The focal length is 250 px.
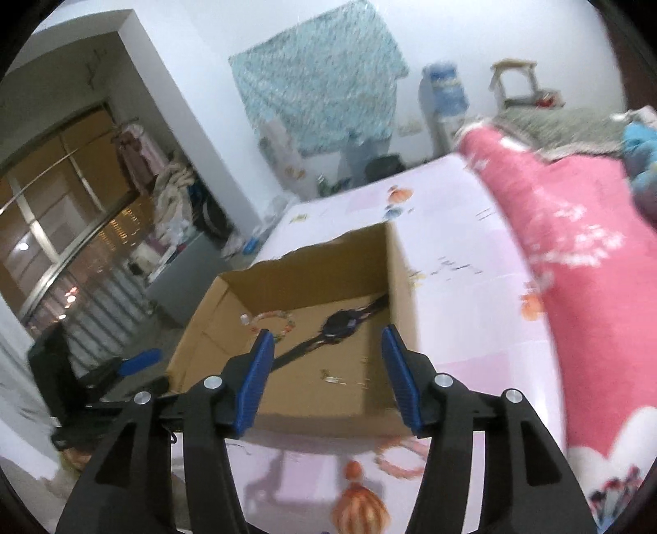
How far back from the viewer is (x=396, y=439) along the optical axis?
0.204 meters

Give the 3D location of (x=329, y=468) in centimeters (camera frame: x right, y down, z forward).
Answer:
(0.4, 21.2, 21.1)

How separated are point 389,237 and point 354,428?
0.196 m

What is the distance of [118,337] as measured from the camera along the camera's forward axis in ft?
5.892

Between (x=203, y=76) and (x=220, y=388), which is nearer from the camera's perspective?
(x=220, y=388)

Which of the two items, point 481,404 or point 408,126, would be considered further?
point 408,126

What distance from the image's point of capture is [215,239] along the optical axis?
6.861 feet

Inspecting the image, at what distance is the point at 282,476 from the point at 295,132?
7.070ft

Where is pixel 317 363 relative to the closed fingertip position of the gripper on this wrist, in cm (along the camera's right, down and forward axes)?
(-1.3, 8.8, 19.7)

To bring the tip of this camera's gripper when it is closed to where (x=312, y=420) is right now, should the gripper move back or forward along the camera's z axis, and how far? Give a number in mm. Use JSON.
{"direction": "forward", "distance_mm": 41}

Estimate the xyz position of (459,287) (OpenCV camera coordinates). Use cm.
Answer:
(17.7, 2.2, 30.1)

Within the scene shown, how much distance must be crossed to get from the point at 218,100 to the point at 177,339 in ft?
5.872

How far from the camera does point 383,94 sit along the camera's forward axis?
59.12 inches

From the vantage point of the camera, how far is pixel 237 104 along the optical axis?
1.670 meters

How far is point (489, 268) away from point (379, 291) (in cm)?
16.5

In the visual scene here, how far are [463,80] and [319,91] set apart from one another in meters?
1.102

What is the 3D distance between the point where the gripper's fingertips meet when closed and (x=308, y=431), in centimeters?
16.3

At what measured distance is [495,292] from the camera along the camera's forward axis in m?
0.259

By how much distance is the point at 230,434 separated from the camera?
6.1 centimetres

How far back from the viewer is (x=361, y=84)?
4.853 feet

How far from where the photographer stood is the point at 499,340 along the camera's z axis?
0.217 meters

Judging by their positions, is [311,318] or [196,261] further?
[196,261]

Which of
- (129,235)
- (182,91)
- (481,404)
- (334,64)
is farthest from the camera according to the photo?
(129,235)

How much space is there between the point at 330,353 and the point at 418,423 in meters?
0.277

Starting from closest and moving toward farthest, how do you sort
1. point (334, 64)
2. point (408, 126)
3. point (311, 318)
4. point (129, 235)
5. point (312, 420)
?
point (312, 420), point (311, 318), point (334, 64), point (408, 126), point (129, 235)

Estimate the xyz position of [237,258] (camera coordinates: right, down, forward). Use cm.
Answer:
(-69.8, -10.4, 191.4)

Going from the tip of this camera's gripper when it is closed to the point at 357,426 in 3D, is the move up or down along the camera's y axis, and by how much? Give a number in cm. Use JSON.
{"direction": "down", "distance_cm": 8.7}
